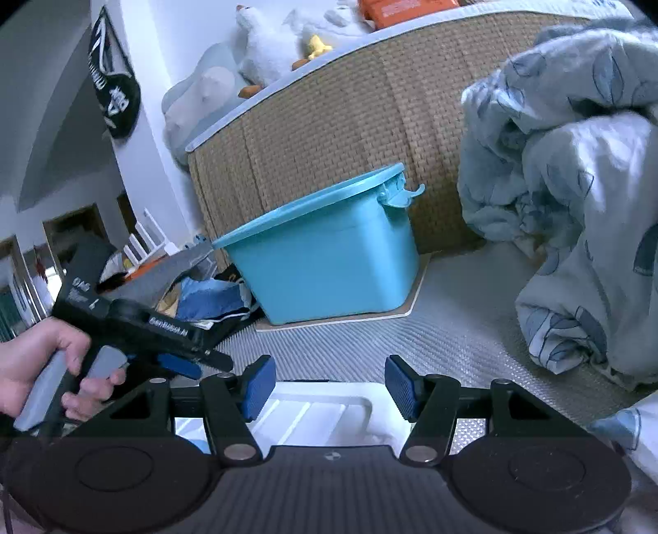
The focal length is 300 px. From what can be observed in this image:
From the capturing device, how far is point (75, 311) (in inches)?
6.88

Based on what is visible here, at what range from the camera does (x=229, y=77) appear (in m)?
0.619

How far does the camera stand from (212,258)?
717 millimetres

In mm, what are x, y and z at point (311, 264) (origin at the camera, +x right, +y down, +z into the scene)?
(-21, -33, 363)

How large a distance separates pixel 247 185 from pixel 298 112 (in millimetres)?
200

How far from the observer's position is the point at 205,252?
0.697 meters

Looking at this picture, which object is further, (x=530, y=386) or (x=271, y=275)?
(x=271, y=275)

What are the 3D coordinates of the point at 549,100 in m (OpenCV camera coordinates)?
(0.165, -0.144, 0.150)

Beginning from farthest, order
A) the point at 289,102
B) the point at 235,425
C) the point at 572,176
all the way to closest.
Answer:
the point at 289,102 > the point at 572,176 > the point at 235,425

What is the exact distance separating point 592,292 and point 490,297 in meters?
0.132

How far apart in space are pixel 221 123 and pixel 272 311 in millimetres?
485

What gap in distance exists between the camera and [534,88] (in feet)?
0.517

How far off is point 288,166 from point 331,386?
1.613ft

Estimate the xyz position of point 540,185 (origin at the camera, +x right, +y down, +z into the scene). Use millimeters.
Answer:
(192, -97, 218)

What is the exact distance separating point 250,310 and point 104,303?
32.9 cm

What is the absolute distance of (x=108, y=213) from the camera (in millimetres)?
3292

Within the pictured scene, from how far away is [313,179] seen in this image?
0.576 meters

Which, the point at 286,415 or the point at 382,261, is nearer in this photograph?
the point at 286,415

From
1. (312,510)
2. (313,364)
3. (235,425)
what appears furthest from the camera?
(313,364)

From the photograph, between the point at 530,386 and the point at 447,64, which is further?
the point at 447,64

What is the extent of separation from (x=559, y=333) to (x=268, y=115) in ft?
2.068

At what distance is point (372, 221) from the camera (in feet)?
1.028

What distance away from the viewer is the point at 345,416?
20.6cm
